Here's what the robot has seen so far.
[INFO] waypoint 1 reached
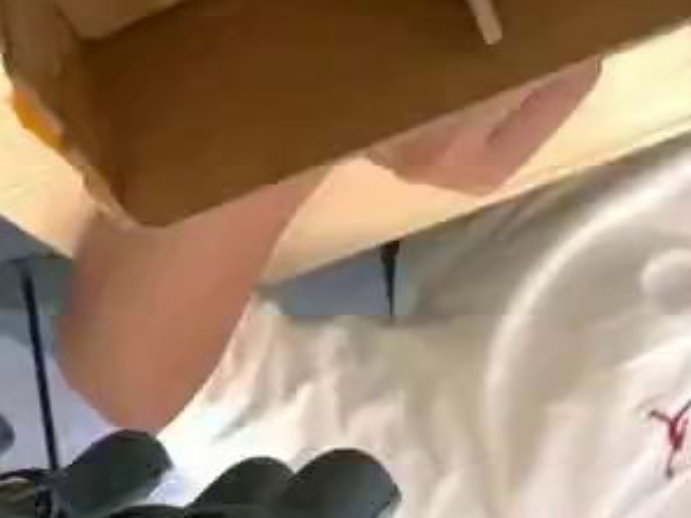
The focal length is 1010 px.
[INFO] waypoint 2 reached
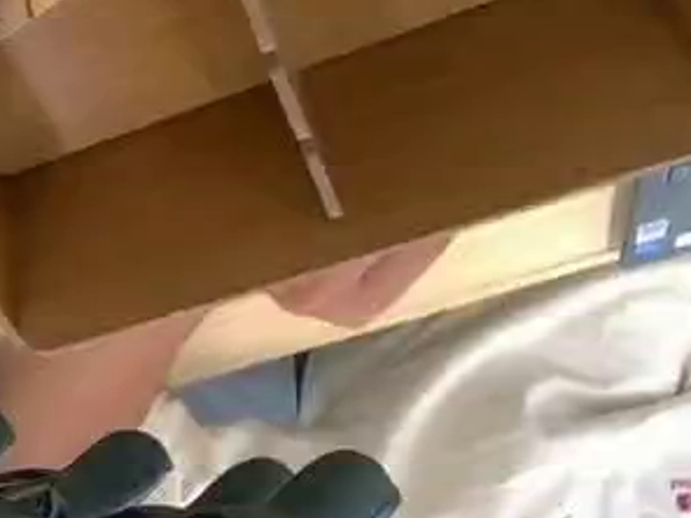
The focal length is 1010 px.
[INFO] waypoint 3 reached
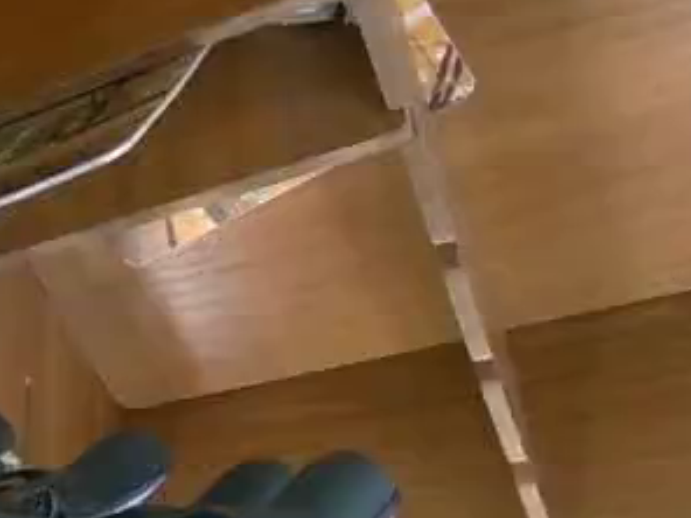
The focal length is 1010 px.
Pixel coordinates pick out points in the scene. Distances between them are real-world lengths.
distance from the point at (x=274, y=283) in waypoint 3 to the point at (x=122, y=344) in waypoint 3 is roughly 1.7 inches
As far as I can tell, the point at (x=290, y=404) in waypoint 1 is 26.1 inches from the camera.
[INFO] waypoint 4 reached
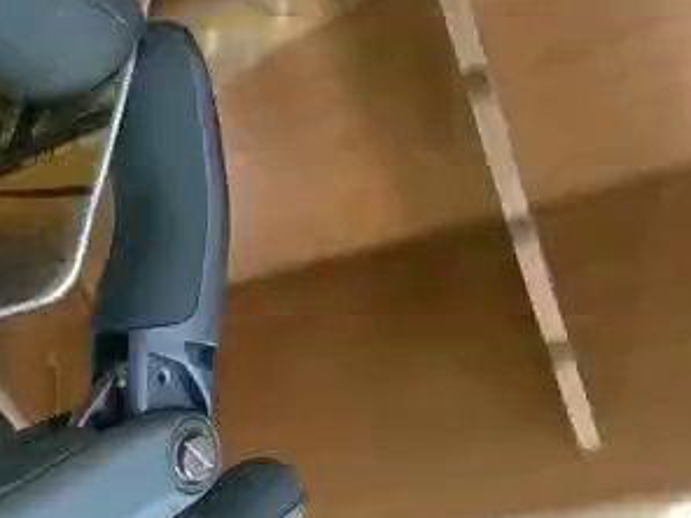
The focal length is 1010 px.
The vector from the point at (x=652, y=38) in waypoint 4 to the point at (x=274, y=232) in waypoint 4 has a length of 3.5 inches.
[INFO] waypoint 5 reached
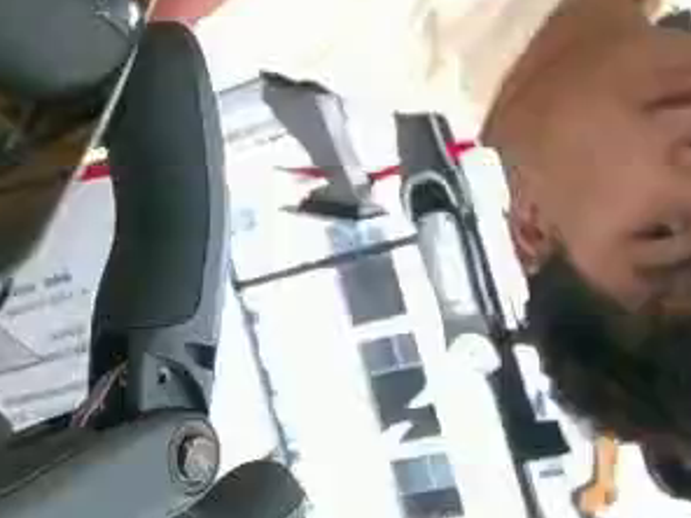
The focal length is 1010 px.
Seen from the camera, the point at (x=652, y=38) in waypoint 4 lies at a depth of 8.2 inches.
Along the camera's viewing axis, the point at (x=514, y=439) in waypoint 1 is 28.4 inches out.
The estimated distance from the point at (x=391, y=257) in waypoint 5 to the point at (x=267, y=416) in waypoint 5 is 43.0 inches.
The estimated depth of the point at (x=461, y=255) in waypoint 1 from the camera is 31.1 inches.
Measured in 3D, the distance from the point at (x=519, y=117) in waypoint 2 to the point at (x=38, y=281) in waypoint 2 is 5.4 inches.
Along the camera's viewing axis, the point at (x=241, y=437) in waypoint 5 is 220.9 inches out.
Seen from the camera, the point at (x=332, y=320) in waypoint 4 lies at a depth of 9.7 inches.
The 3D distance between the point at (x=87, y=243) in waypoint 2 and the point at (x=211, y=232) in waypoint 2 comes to 1.5 inches.
